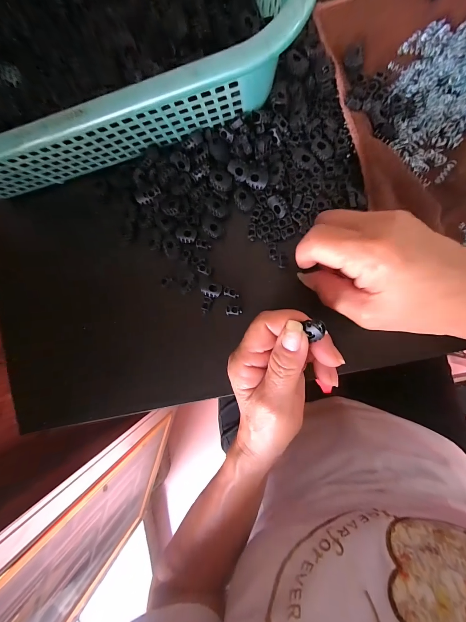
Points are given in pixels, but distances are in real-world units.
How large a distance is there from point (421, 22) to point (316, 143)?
0.442 feet

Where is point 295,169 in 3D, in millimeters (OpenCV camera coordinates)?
(58, -131, 246)

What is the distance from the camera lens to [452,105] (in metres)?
0.221

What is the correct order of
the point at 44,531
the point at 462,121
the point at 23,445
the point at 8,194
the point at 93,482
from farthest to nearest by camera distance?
the point at 93,482 > the point at 44,531 > the point at 23,445 > the point at 8,194 > the point at 462,121

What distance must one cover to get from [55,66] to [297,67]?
0.839ft

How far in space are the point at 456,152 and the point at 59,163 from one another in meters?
0.350

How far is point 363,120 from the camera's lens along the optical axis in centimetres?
23.0

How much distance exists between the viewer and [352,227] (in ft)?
0.556

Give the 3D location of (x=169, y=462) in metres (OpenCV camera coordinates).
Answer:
(-0.248, 0.594, 1.045)

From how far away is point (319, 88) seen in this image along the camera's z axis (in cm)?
23.8

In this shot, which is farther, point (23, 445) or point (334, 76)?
point (23, 445)

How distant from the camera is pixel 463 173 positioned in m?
0.225

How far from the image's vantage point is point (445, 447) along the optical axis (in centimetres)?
34.7

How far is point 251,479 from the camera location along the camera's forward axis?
9.01 inches

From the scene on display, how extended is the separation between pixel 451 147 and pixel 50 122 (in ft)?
1.029

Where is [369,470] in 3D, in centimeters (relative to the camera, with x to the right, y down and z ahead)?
(15.1, 17.6, 29.4)

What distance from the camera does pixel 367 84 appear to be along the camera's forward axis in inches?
9.22

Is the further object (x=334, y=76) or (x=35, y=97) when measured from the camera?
(x=35, y=97)

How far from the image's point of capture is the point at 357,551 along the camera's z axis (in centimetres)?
20.8

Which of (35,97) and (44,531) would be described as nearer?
(35,97)

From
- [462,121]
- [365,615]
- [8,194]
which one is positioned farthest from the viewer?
[8,194]

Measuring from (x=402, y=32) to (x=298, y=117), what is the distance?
0.377 ft

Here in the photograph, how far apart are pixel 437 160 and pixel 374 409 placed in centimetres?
30.6
